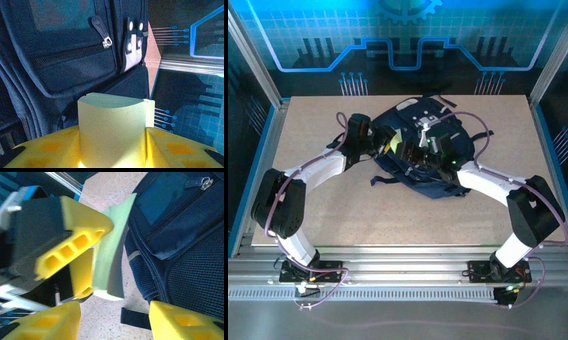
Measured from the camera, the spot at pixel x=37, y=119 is 13.6 centimetres away.
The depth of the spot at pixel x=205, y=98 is 64.3 centimetres.
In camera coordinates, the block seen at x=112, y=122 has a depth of 7.6 centimetres.
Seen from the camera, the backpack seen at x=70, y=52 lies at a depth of 14.4 centimetres.
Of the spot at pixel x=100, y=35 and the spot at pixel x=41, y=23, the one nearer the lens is the spot at pixel x=41, y=23.
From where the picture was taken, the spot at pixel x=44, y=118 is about 13.8 centimetres away.
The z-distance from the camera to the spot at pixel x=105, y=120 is 7.6 centimetres.
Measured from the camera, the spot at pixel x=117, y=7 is 18.8 centimetres away.
